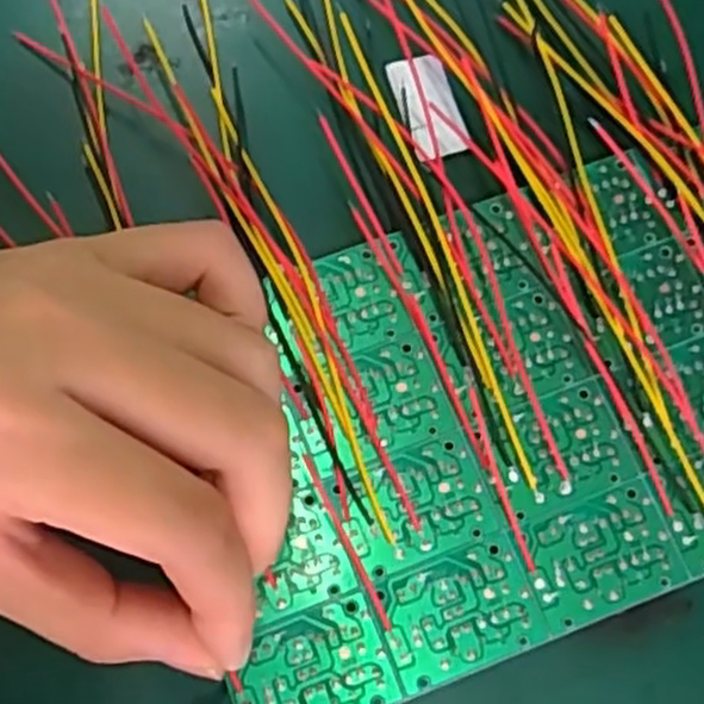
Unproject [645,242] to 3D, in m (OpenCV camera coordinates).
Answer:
(0.072, -0.026, 0.227)

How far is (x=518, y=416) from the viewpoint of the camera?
0.694ft

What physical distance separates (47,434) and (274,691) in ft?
0.268

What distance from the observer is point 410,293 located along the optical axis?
0.721ft

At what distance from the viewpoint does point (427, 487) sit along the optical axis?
206 millimetres

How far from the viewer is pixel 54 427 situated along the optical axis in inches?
5.81

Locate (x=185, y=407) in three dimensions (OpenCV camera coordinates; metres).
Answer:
(-0.030, 0.010, 0.162)

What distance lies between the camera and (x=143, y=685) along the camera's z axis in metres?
0.203

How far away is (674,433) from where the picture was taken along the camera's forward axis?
0.212 metres

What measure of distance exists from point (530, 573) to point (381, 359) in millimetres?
60

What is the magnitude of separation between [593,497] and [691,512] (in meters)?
0.022

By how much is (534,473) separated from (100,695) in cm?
11.2

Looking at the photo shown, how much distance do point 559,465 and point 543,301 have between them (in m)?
0.040

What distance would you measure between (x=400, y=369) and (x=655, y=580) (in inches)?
2.94

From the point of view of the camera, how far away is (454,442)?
209mm

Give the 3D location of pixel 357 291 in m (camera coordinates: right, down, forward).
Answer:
(0.001, -0.014, 0.220)

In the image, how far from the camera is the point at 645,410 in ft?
0.700

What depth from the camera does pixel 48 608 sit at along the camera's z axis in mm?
174
